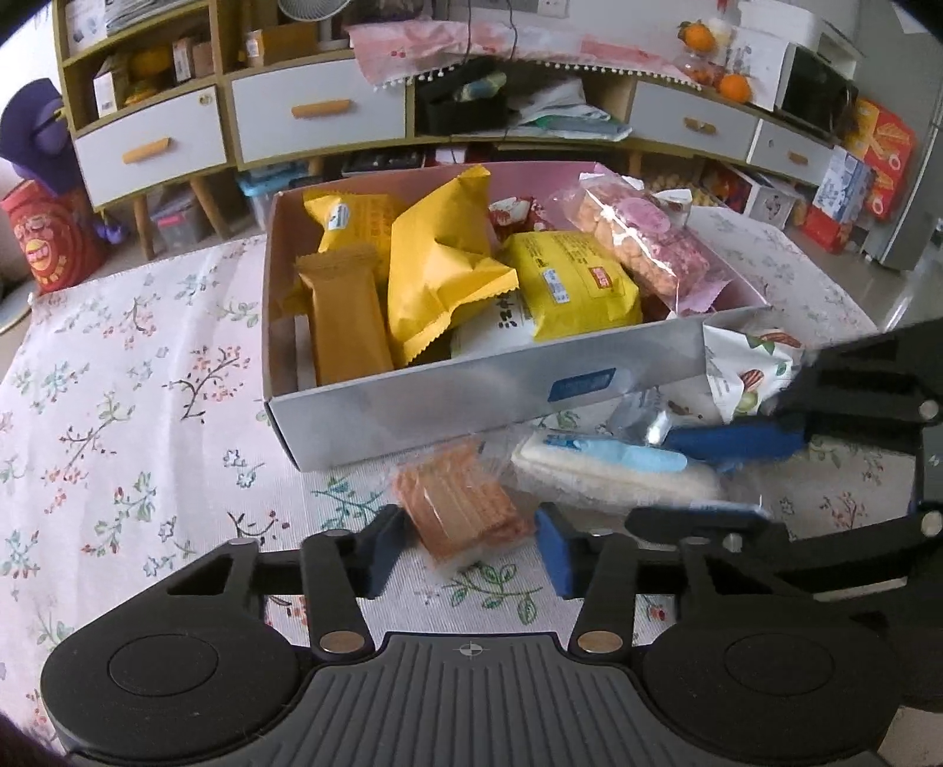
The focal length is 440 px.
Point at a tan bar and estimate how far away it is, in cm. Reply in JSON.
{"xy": [348, 318], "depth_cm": 19.1}
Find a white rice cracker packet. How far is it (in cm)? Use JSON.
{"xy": [613, 472], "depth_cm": 14.9}
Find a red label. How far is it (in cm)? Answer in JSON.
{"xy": [601, 277], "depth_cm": 18.8}
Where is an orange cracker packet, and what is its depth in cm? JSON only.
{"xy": [466, 514], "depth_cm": 14.2}
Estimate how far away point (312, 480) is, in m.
0.173
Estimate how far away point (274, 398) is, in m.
0.137
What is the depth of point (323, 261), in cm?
20.3
